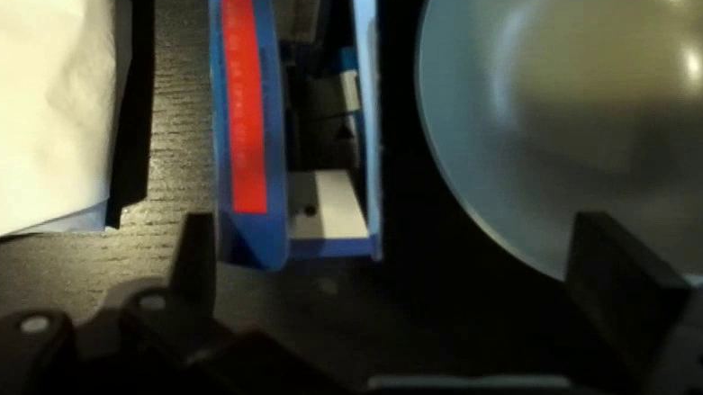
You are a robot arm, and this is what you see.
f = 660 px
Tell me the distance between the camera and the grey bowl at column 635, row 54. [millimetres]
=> 295 mm.
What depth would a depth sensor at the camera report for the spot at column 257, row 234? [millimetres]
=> 139 mm.
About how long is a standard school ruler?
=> A standard school ruler is about 30 centimetres long, or roughly 12 inches.
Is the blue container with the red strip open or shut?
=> It is open, so you can see inside it.
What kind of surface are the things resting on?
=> They are on a dark surface that looks like a tabletop with a wood-like grain.
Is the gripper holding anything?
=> No, the gripper's fingers are apart and nothing is held between them.
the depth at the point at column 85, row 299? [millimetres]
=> 305 mm.
